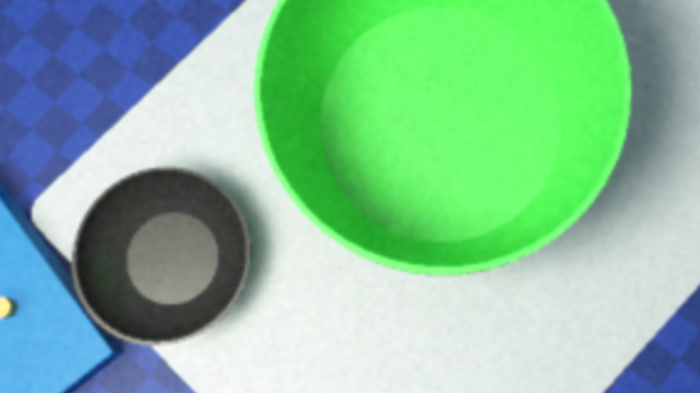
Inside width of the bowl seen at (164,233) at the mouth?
approx. 114 millimetres
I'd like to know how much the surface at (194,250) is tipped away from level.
approx. 0 deg
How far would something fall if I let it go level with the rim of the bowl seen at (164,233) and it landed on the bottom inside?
approx. 32 millimetres
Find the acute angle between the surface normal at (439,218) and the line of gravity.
approx. 0 deg
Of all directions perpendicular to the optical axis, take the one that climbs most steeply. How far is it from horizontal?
approx. 9 deg
